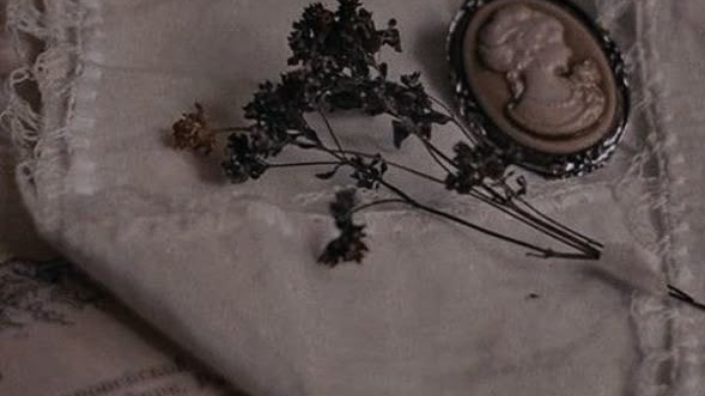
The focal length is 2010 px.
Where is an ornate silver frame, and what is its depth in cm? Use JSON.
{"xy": [499, 135], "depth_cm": 41.8}
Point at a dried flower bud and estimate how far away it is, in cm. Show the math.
Position in the image: (193, 132)
Edge pixels: (195, 104), (198, 153)
Span in the image = √((198 − 195)² + (153 − 104)²) = 49 px
Actual span ≈ 1.0 cm
Distance from the camera = focal length × actual span / span in the image = 2010 × 1.0 / 49 = 41.0 cm
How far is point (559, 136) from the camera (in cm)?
41.6
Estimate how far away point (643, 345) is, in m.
0.397
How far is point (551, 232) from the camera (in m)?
0.407
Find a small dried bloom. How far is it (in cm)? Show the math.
Position in the image: (474, 166)
Edge pixels: (444, 181), (499, 156)
Span in the image = √((499 − 444)² + (181 − 156)²) = 60 px
Actual span ≈ 1.2 cm
Distance from the camera = focal length × actual span / span in the image = 2010 × 1.2 / 60 = 40.2 cm
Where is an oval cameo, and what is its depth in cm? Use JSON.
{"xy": [539, 79], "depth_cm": 42.1}
